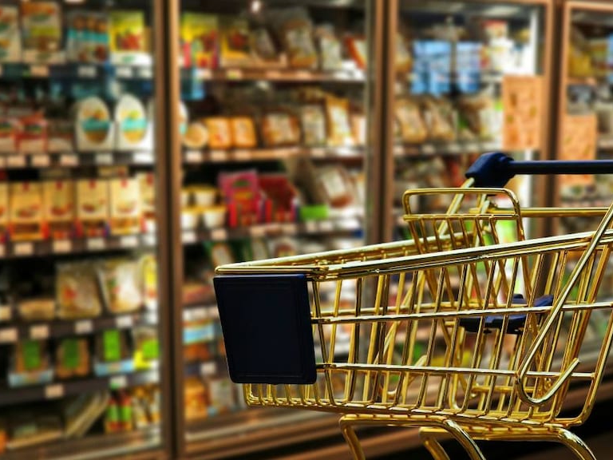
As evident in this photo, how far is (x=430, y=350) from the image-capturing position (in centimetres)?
102

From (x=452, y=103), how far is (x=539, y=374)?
2879mm

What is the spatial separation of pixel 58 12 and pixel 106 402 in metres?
1.43

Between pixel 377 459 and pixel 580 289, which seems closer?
pixel 580 289

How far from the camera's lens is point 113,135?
9.38ft

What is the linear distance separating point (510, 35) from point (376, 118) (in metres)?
1.11

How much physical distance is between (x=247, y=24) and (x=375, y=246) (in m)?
2.18

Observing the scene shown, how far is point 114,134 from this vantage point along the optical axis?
2.86 m

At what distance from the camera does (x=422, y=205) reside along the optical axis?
368 centimetres

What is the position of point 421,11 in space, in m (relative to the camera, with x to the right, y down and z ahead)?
(0.51, -0.98, 3.55)

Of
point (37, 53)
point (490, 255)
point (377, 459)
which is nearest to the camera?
point (490, 255)

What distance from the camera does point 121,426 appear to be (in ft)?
9.84

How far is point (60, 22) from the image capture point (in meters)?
2.72

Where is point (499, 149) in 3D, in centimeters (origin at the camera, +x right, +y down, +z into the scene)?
(87, -36, 359)

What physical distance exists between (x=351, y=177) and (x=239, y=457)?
4.22 ft

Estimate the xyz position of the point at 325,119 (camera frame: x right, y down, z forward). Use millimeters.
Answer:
(80, -470, 3369)

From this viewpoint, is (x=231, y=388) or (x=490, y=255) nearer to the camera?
(x=490, y=255)

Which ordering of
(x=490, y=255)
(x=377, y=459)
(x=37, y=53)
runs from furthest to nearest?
(x=377, y=459) → (x=37, y=53) → (x=490, y=255)

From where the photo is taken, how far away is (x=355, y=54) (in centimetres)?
337

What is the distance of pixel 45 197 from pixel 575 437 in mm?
2211

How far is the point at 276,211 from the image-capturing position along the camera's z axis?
10.6 ft

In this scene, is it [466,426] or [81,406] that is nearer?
[466,426]

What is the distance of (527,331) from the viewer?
1.07 meters
